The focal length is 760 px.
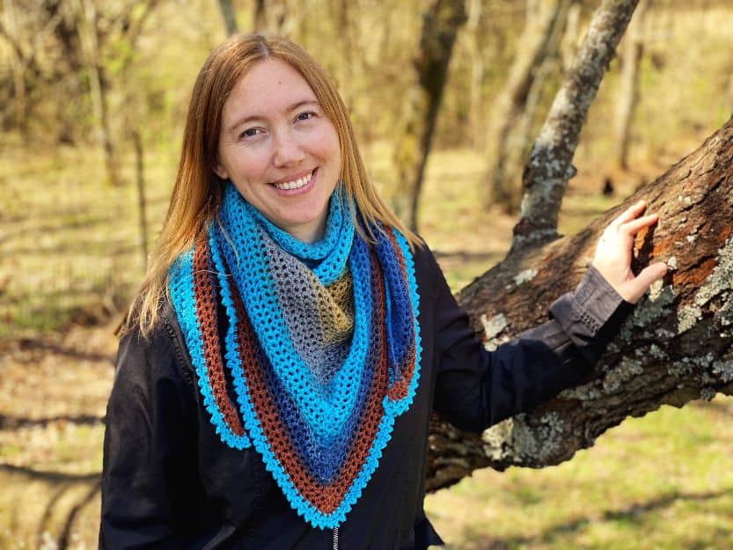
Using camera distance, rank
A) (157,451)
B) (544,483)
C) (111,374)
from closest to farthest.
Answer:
(157,451) → (544,483) → (111,374)

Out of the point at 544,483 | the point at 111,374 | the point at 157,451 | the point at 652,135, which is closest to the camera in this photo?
the point at 157,451

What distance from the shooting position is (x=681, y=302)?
179 centimetres

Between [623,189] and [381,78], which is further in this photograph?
[381,78]

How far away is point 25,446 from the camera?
5.34 metres

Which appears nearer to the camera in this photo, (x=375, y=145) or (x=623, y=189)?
(x=623, y=189)

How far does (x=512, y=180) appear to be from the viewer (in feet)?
38.8

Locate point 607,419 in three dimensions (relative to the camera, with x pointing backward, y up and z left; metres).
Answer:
(-2.10, -0.40, -0.67)

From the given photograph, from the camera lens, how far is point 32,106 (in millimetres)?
15445

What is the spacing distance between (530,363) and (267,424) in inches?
29.4

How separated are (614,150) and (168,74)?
837cm

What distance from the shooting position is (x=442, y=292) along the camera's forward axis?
82.2 inches

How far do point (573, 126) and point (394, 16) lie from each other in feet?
52.2

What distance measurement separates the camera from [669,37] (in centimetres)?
1433

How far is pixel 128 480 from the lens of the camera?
1659 millimetres

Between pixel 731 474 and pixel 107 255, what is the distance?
7.49 meters

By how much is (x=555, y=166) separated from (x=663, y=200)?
0.65 m

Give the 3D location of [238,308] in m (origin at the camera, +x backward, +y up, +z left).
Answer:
(-1.75, -0.08, 0.30)

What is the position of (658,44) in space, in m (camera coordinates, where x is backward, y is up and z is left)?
(-15.39, 4.69, -5.94)

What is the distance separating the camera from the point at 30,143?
562 inches

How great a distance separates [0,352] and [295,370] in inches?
240

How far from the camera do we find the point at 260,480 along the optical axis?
5.59 feet

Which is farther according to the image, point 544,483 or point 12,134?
point 12,134
